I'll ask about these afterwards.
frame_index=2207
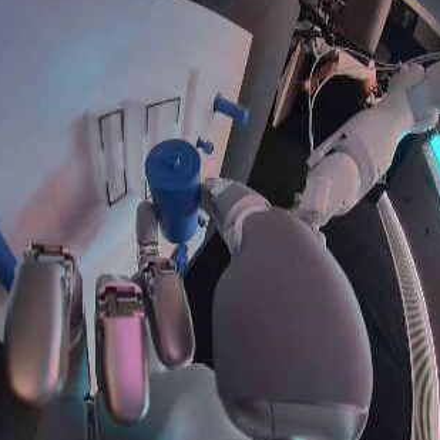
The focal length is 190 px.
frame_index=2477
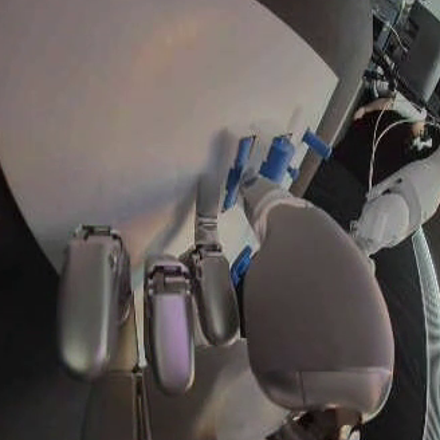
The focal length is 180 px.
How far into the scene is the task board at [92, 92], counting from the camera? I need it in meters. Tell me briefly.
Estimated at 0.048 m.

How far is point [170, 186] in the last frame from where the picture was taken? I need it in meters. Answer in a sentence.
That's 0.105 m.

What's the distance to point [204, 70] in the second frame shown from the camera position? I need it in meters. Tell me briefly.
0.078 m from the camera.

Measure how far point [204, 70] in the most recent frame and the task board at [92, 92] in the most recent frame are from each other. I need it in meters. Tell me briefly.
Around 0.053 m, point to point.

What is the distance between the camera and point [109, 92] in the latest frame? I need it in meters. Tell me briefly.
Roughly 0.053 m from the viewpoint.

